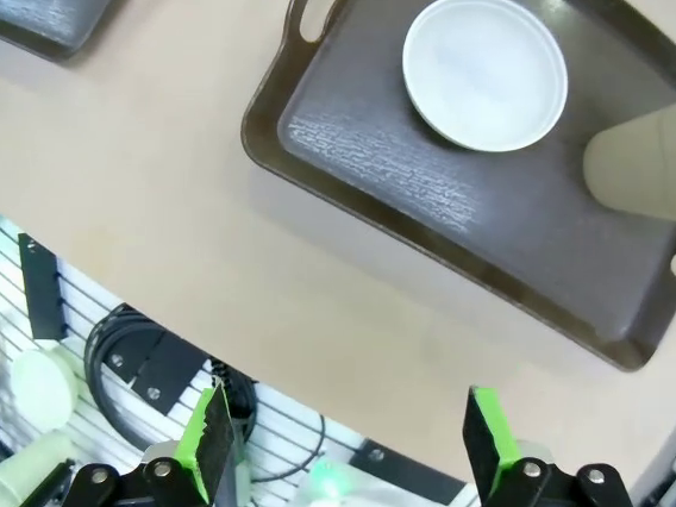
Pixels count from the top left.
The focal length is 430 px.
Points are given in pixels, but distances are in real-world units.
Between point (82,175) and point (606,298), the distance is 467 mm.
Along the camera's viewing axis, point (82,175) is 330 mm out.
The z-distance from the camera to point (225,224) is 330 mm.
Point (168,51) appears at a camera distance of 315 mm.
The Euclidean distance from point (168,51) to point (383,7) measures 178 mm.
